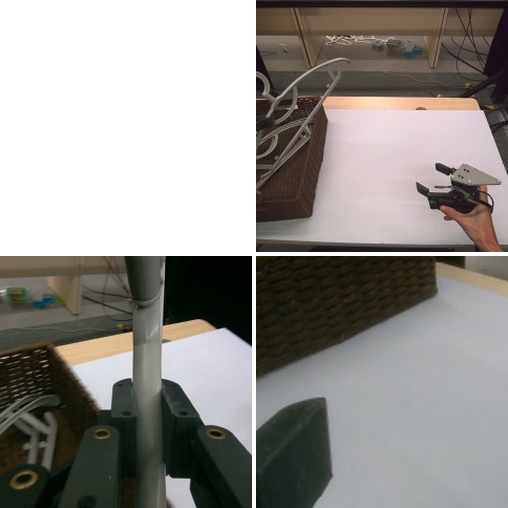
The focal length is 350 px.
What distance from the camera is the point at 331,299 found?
0.421 meters

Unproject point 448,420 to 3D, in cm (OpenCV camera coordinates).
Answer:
(6.0, 3.5, 31.0)

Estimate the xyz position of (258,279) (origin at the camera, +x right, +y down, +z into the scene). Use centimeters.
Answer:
(-11.7, -9.9, 36.4)

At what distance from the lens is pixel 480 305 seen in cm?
49.2

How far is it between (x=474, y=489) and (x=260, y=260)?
0.288 m

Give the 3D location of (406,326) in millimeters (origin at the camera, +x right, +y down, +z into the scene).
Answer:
(33, -72, 465)

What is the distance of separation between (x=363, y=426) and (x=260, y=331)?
0.506 feet

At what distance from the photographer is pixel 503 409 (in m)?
0.311

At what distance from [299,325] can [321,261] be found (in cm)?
7.3

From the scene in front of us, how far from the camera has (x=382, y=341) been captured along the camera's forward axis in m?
0.441

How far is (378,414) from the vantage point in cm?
33.0

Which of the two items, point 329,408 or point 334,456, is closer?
point 334,456

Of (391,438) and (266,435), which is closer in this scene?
(266,435)

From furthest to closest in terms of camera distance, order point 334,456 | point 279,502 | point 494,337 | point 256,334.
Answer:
point 494,337
point 256,334
point 334,456
point 279,502

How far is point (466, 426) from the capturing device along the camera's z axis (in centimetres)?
30.1

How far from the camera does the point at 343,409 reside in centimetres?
34.3

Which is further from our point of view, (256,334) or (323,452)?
(256,334)

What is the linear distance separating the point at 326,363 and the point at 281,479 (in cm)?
34.4

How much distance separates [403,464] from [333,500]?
0.190 ft

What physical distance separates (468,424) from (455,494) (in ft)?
0.244

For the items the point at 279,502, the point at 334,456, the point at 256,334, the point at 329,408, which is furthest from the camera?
the point at 256,334

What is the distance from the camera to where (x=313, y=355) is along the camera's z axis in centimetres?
43.0

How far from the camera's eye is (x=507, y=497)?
237mm
